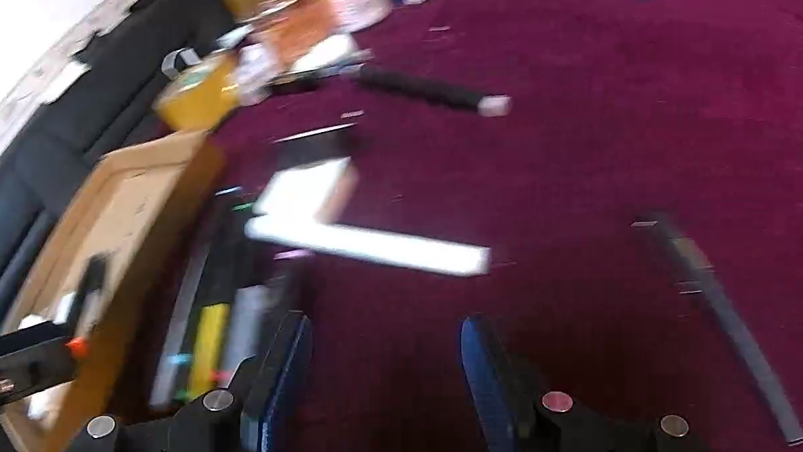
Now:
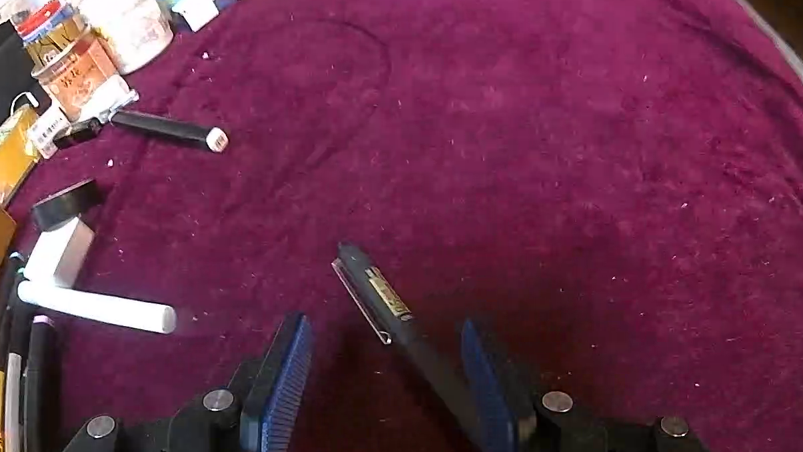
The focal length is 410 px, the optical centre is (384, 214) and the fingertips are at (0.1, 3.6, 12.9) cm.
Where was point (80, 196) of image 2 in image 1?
[340, 139]
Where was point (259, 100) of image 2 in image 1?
[522, 76]
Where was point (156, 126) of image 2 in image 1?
[414, 85]
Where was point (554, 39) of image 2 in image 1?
[762, 63]
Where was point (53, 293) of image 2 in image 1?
[312, 230]
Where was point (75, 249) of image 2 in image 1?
[343, 188]
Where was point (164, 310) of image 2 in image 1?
[481, 252]
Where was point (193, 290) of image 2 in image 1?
[496, 237]
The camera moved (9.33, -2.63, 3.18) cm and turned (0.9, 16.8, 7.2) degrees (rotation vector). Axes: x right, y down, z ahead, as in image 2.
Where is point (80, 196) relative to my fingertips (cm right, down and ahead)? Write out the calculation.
Same point in image 1: (340, 139)
Lens distortion: too large to triangulate
Estimated depth ≈ 21.9 cm
Right of the camera ≈ -20.3 cm
Down from the camera ≈ -1.2 cm
From the fingertips = (right, down, depth) − fingertips = (-20.3, -1.2, 21.9) − (0.1, 3.6, 12.9) = (-20.4, -4.8, 9.0) cm
Between the fingers? no
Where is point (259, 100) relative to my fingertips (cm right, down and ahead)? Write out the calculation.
Same point in image 1: (522, 76)
Lens distortion: too large to triangulate
Estimated depth ≈ 27.6 cm
Right of the camera ≈ -8.9 cm
Down from the camera ≈ -8.2 cm
From the fingertips = (right, down, depth) − fingertips = (-8.9, -8.2, 27.6) − (0.1, 3.6, 12.9) = (-9.0, -11.8, 14.7) cm
Between the fingers? no
